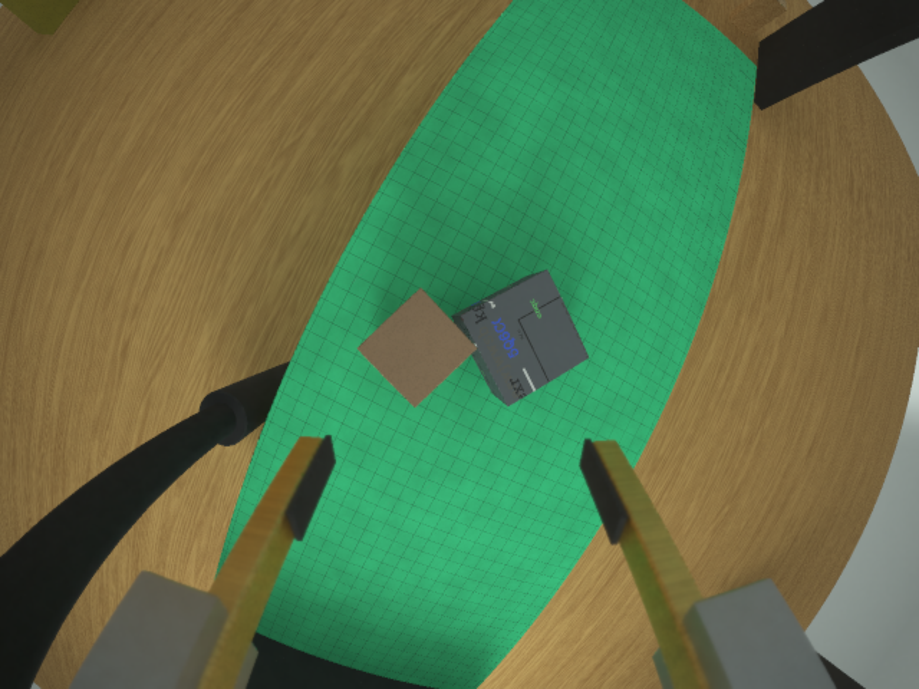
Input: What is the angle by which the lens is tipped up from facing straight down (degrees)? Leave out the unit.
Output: 9
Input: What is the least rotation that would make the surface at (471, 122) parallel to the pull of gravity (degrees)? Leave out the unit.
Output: 90
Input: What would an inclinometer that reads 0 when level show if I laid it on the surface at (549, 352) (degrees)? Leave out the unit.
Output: 0
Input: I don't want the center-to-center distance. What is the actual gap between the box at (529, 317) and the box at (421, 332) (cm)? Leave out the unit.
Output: 1.6
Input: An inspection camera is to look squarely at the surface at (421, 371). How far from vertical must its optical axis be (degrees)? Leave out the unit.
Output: 0
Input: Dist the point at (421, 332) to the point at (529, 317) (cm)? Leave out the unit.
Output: 18.8
